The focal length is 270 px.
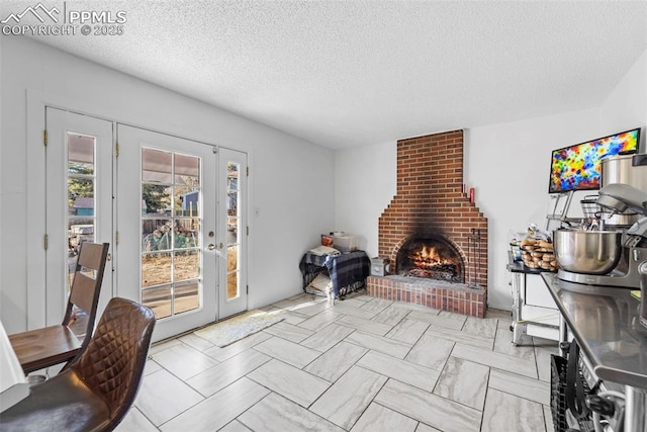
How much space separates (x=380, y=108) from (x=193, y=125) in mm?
1977

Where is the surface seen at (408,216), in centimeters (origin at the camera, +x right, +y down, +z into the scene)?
(129, 0, 406)

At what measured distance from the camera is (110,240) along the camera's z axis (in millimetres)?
2219

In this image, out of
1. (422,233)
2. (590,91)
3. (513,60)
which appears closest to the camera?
(513,60)

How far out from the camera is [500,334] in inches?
106

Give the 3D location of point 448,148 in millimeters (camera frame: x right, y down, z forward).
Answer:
(1720, -933, 3705)

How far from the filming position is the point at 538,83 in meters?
2.34

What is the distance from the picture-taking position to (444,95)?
2.60 metres

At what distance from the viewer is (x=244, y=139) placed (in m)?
3.27

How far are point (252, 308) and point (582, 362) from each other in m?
3.04

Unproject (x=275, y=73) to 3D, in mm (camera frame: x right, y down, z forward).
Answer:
(-394, -1168, 2205)

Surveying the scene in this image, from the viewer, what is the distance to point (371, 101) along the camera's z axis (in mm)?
2764

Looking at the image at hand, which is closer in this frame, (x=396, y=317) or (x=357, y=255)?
(x=396, y=317)

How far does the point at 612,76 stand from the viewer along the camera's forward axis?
2.20 metres

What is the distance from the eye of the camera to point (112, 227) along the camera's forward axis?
2223 millimetres

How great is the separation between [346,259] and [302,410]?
243cm

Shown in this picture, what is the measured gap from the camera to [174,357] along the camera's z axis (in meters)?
2.28

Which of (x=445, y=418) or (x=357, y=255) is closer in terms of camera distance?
(x=445, y=418)

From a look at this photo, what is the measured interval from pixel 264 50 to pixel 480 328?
329 cm

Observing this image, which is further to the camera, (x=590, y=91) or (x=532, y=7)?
(x=590, y=91)

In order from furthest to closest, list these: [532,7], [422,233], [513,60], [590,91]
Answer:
[422,233], [590,91], [513,60], [532,7]

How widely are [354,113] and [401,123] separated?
741 mm

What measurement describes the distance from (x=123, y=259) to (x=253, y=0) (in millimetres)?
2200
